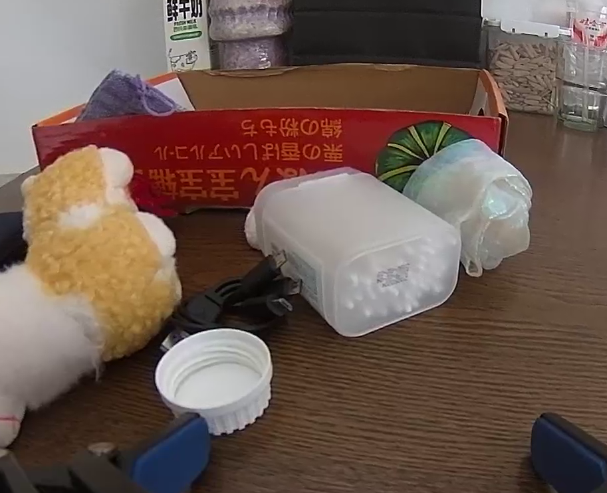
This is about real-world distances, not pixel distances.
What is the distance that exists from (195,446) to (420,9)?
0.62 m

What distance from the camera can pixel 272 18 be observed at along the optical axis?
0.67 metres

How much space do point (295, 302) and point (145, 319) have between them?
7.3 cm

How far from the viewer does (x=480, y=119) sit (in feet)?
0.81

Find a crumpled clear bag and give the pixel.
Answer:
(476, 202)

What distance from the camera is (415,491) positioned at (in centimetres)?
13.3

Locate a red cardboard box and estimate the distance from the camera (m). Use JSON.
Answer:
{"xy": [265, 141], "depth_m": 0.286}

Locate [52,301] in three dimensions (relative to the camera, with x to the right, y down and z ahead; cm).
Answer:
(-9.1, 1.7, 16.2)

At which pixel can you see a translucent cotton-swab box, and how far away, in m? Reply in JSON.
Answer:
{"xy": [356, 253], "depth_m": 0.186}

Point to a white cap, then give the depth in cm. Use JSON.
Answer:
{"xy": [213, 380], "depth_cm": 16.6}

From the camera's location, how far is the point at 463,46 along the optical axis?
58.8cm

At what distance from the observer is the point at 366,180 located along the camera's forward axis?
0.24m

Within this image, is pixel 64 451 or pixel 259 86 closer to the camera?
pixel 64 451

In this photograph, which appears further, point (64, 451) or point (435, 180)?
point (435, 180)

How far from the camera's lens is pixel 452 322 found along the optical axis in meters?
0.21

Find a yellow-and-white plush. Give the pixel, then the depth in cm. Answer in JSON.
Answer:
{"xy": [65, 282], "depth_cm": 16.6}

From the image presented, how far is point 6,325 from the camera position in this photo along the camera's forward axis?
0.15 m

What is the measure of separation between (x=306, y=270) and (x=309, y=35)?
1.792 feet

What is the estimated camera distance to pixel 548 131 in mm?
517

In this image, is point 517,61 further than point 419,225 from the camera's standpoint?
Yes

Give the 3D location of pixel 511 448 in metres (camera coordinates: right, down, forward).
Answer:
(0.068, 0.066, 0.143)

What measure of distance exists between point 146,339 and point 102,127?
18.3 cm
